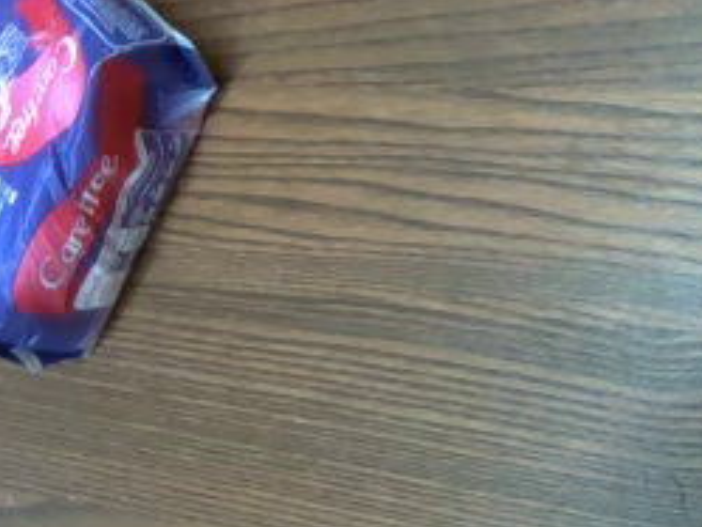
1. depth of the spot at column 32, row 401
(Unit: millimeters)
393
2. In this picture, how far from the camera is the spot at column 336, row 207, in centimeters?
32.6
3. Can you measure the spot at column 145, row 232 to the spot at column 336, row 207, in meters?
0.076
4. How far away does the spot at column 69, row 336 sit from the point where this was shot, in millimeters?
351
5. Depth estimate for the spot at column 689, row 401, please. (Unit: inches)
10.4
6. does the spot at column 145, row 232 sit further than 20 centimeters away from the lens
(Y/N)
Y
